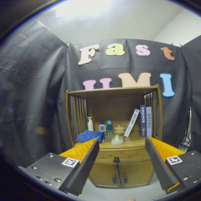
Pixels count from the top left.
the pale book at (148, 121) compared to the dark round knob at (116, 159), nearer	the dark round knob
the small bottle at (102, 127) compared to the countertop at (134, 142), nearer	the countertop
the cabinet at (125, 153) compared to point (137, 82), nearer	the cabinet at (125, 153)
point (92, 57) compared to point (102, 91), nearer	point (102, 91)
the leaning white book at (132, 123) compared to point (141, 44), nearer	the leaning white book at (132, 123)
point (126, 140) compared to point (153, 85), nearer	point (126, 140)
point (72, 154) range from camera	9.2 centimeters
